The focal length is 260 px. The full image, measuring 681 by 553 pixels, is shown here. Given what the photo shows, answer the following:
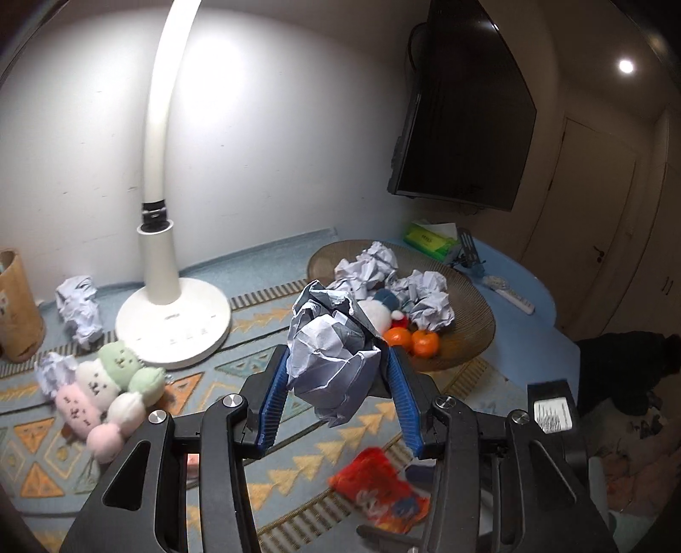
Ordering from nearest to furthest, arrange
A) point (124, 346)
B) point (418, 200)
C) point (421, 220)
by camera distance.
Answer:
point (124, 346) < point (418, 200) < point (421, 220)

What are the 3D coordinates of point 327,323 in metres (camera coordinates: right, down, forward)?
(-0.004, 0.017, 0.112)

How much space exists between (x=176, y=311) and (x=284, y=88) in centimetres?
34.4

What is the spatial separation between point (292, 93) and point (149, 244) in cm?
29.1

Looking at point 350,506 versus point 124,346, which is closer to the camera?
point 350,506

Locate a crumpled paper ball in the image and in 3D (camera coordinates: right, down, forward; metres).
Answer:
(332, 353), at (-0.002, 0.029, 0.108)

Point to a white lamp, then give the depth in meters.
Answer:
(170, 315), 0.271 meters

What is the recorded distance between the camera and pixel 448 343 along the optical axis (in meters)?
0.333

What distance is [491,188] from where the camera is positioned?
2.282 feet

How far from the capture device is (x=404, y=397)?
82 millimetres

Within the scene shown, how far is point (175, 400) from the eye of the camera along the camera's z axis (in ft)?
0.662

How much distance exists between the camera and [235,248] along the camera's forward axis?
1.319 feet

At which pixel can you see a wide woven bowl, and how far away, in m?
(473, 336), 0.315 m

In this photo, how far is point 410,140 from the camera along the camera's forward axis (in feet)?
1.227

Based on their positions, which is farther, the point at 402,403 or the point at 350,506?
the point at 350,506

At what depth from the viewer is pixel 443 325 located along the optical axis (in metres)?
0.353

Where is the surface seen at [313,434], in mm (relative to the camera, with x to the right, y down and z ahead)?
(-23, 140, 214)

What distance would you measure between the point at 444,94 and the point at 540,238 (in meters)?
2.393

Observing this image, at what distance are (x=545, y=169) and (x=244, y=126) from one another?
242.6 cm

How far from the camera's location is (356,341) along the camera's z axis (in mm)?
117
